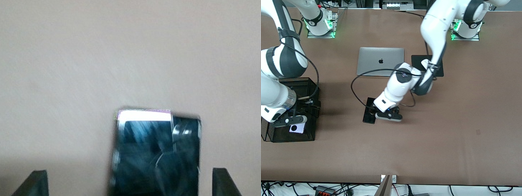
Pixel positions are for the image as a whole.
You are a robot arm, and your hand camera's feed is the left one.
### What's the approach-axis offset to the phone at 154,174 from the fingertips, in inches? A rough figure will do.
2 inches.

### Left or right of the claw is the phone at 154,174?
The phone at 154,174? right.

